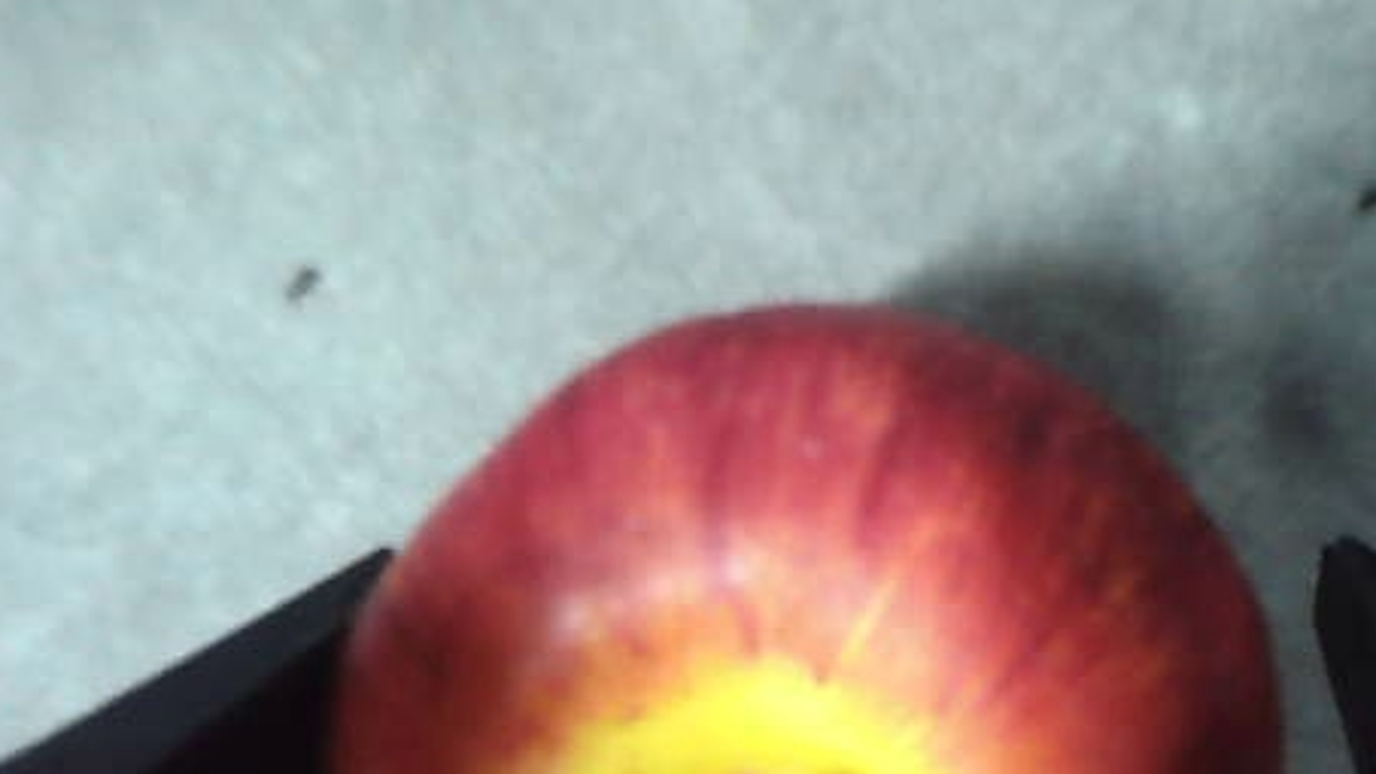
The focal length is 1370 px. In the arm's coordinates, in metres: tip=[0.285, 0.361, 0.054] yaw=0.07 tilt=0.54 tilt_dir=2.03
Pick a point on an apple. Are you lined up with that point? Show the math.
Apple: pixel (815, 663)
Going straight down, the gripper lands at: (876, 588)
Error right in the image: about 0.005 m (measured parallel to the ground, though from here the point appears left of the landing spot)
Error up in the image: about 0.001 m
Image right, in the arm's axes = (cos(yaw), sin(yaw)) = (cos(0.07), sin(0.07)) = (0.998, 0.070)
Image up, in the arm's axes = (-sin(yaw), cos(yaw)) = (-0.070, 0.998)
Move = error right * image right + error up * image up = 0.005 * (0.998, 0.070) + 0.001 * (-0.070, 0.998) = (0.005, 0.001) m
Goal = tip + move = (0.285, 0.361) + (0.005, 0.001) = (0.290, 0.362) m
Distance to move = sqrt(0.005^2 + 0.001^2) = 0.005 m
Lined up (within 0.02 m)? 0.005 < 0.02, so yes
